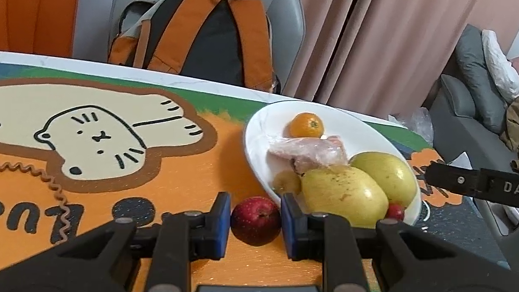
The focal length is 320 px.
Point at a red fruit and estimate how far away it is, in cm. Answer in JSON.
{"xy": [254, 220], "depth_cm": 12.7}
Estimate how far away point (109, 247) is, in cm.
7.7
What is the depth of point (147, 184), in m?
0.270
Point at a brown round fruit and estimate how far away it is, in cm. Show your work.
Location: (306, 124)
Endpoints: (289, 124), (323, 125)
Apparent span = sqrt((323 - 289)^2 + (125 - 124)^2) = 34 px
Physical span: about 4.0 cm
Distance = focal length * physical span / apparent span = 320 * 4.0 / 34 = 37.6 cm
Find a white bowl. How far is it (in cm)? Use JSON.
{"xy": [268, 124], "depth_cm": 34.7}
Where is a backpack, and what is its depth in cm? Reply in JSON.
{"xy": [195, 32], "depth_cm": 63.1}
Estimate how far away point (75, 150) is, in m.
0.271
